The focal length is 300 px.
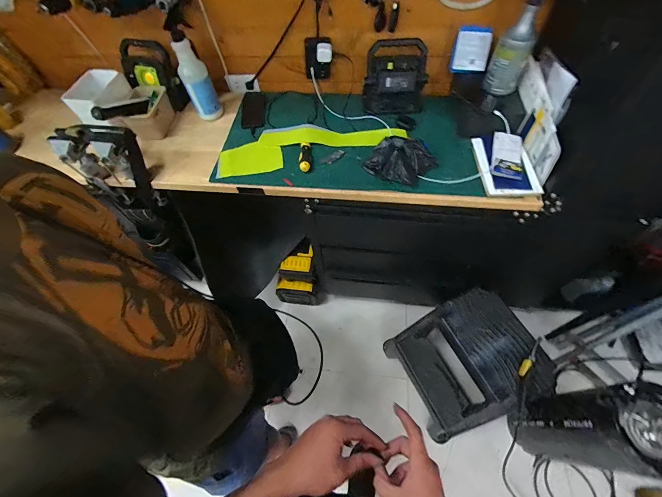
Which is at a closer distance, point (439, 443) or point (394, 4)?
point (394, 4)

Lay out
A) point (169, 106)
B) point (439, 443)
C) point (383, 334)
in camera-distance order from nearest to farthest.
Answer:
point (169, 106)
point (439, 443)
point (383, 334)

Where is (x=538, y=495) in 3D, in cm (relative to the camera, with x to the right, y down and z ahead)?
(80.0, 95.3, 118.2)

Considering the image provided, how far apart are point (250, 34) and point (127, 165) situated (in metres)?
0.587

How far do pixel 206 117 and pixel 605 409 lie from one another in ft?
4.873

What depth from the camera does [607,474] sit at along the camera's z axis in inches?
45.71

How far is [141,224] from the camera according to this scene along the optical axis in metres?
1.036

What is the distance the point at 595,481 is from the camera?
1149mm

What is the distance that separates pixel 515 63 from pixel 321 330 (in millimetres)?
1289

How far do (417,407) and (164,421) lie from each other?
1.152m

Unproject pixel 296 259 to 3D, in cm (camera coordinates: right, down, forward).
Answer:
(-16.0, 5.0, 140.0)

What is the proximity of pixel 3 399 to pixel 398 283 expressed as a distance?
1.266 m

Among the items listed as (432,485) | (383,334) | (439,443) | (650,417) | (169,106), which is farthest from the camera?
(383,334)

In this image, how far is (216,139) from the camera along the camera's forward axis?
1.051m

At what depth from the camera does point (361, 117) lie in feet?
3.279

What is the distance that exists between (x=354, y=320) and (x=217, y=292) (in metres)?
0.672

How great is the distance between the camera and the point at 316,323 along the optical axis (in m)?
1.545

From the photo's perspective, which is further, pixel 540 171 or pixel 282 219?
pixel 282 219

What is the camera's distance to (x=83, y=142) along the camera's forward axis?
0.852 metres

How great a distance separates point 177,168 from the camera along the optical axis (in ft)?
3.281

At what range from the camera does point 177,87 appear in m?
1.040

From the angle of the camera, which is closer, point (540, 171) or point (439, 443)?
point (540, 171)

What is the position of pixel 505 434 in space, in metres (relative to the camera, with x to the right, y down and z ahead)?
(0.724, 0.773, 1.270)
